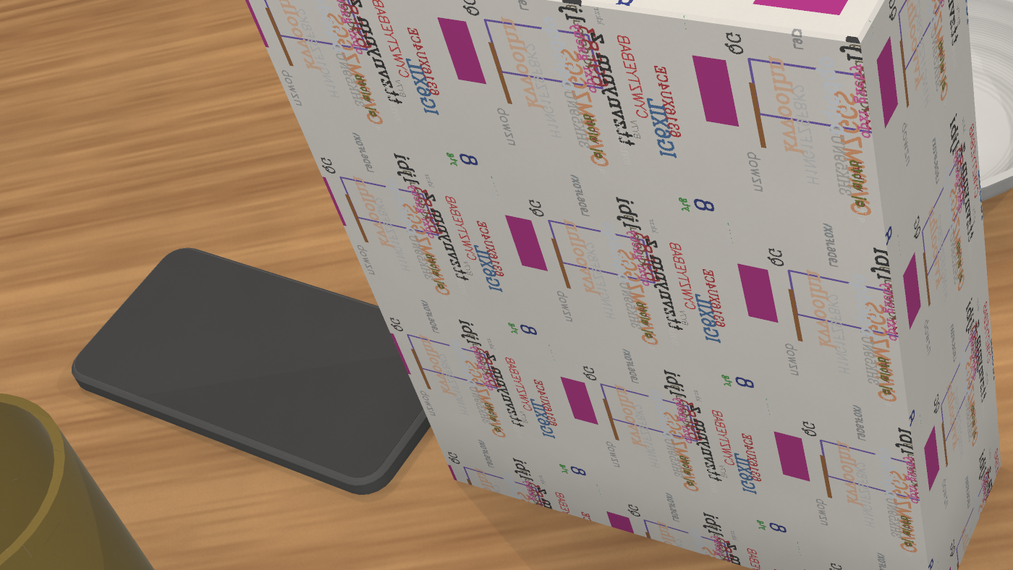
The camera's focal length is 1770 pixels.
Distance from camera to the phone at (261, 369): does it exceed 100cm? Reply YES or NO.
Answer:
NO
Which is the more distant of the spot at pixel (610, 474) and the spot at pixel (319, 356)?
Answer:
the spot at pixel (319, 356)
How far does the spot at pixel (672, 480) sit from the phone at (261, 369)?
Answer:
approx. 17.2cm
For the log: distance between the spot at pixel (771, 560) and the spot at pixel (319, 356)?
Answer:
approx. 18.0cm
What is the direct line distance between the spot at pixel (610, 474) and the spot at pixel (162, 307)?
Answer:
approx. 20.6cm
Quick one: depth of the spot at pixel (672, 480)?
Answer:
approx. 49.7cm
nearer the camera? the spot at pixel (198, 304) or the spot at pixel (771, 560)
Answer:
the spot at pixel (771, 560)
